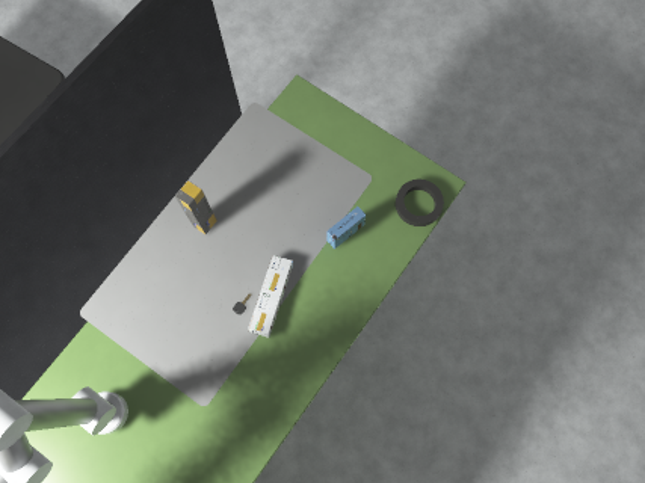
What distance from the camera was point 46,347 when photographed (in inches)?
77.60

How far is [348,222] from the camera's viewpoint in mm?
1444

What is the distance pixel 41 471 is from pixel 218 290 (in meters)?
0.549

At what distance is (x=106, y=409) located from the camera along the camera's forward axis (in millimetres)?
1266

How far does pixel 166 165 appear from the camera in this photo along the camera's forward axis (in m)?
1.939

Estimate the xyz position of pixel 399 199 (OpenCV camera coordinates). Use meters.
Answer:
(0.182, -0.099, 1.510)

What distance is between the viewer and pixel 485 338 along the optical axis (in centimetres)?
223.3

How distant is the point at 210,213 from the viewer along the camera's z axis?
146.0cm

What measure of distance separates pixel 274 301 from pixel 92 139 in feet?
1.949

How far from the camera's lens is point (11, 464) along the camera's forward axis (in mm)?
997

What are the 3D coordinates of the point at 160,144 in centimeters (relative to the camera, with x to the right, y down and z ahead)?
(-46.2, -27.9, 183.2)

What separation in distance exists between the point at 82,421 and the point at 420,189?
2.931 ft

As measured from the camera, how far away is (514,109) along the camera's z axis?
2.505 metres
